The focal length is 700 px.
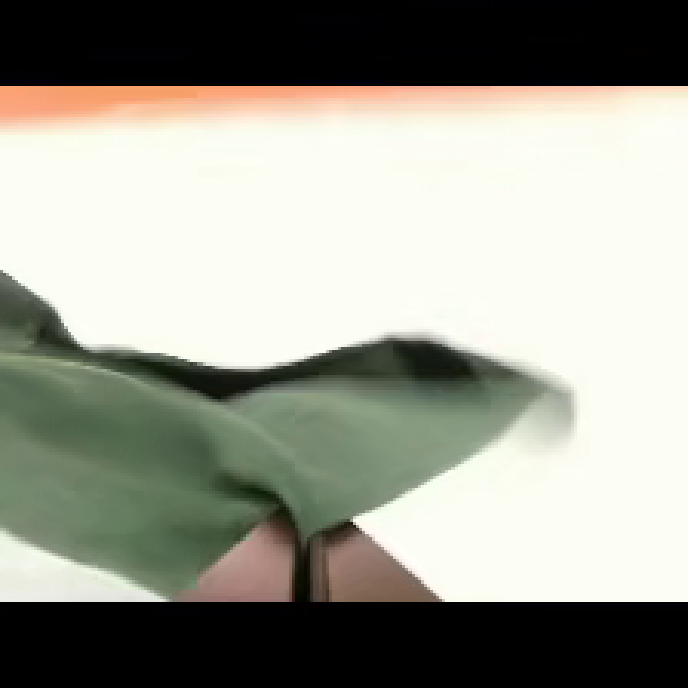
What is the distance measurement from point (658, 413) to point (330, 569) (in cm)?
37.5

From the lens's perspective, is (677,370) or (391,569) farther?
(677,370)

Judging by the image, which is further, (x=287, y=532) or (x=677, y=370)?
(x=677, y=370)

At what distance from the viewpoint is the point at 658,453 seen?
1.468 feet

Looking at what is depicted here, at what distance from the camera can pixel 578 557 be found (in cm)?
45.9

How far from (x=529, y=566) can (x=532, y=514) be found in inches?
1.36

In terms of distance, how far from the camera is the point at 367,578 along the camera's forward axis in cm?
14.1

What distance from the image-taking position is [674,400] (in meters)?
0.45

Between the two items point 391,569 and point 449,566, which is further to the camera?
point 449,566

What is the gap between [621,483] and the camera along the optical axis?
1.491 feet

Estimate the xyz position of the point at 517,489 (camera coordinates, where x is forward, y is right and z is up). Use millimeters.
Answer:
(480, 149, -74)

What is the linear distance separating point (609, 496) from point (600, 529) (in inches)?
0.89

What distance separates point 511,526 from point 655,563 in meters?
0.09

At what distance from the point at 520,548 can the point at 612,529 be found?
59mm

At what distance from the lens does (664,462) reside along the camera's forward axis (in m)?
0.45

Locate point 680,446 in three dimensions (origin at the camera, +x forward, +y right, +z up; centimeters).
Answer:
(44.3, 23.9, -4.1)

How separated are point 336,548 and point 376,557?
0.40 inches

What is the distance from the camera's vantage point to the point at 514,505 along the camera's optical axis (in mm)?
480

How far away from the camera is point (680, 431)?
44.4cm

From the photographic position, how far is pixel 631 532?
0.45m

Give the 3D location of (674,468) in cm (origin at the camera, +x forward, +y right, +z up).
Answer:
(44.3, 23.5, -5.4)
